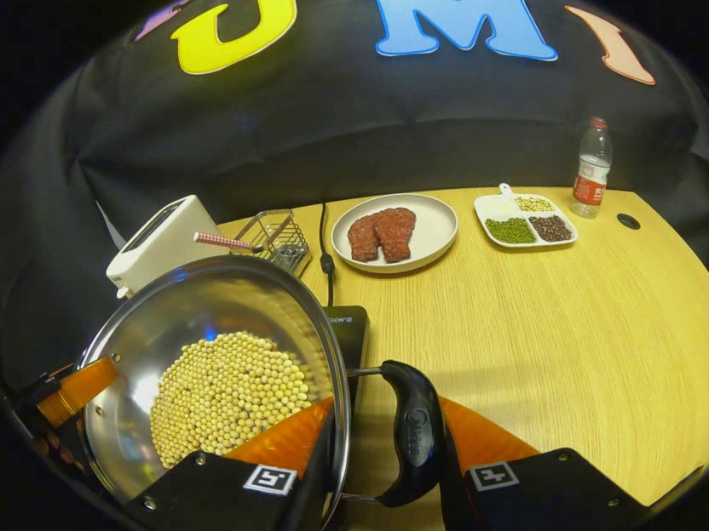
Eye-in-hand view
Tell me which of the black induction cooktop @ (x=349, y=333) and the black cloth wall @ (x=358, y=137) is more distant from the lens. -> The black cloth wall.
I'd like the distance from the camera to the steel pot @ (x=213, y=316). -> I'd estimate 0.232 m.
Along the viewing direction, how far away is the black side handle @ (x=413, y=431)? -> Somewhere near 0.090 m.
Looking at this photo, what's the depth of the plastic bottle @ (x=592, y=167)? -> I'd estimate 0.310 m.
